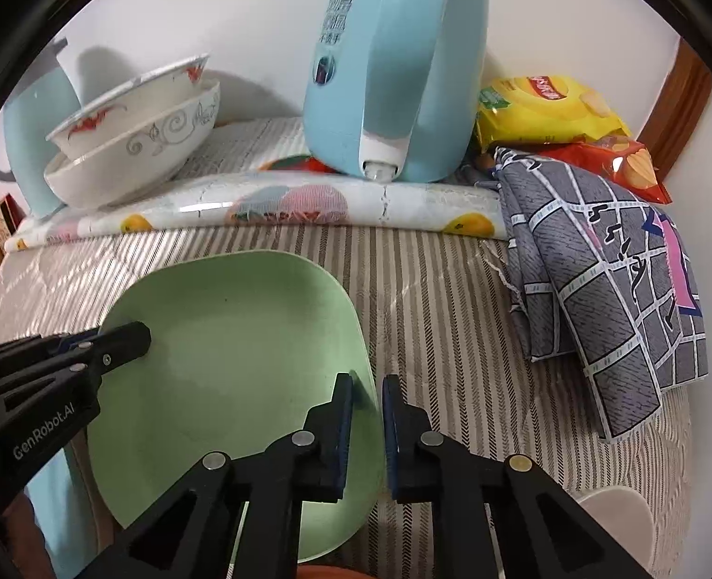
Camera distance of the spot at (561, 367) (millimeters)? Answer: ~148 millimeters
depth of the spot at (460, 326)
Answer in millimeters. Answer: ~158 millimeters
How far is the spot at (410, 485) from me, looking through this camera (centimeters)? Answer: ~6.0 centimeters
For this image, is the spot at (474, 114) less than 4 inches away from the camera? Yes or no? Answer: No
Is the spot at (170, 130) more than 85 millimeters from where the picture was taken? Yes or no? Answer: Yes
